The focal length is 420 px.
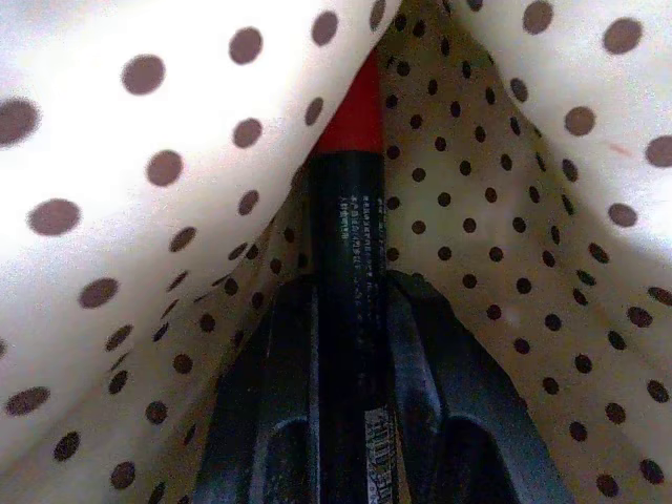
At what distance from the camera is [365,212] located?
8.7 cm

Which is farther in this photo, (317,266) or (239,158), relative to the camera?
(317,266)

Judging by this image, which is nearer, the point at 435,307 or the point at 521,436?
the point at 521,436

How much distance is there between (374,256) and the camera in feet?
0.289

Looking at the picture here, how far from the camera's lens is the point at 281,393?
0.207 ft

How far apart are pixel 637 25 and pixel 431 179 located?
0.054 metres

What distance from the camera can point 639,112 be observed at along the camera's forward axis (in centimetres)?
5.6

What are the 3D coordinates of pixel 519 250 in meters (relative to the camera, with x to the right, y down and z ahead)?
(0.043, 0.000, 0.094)

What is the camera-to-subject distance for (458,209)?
0.330 ft

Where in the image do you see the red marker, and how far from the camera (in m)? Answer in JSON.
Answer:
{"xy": [353, 210], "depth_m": 0.087}

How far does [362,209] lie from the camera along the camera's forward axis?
0.087 metres

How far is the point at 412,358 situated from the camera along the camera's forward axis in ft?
0.228

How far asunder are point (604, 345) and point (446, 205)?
45 millimetres

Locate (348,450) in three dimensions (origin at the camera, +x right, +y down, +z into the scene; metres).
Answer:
(0.004, 0.041, 0.085)

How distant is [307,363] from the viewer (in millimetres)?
68

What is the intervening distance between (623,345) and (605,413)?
1.3cm

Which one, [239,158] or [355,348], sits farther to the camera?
[355,348]

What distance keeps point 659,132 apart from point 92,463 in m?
0.098
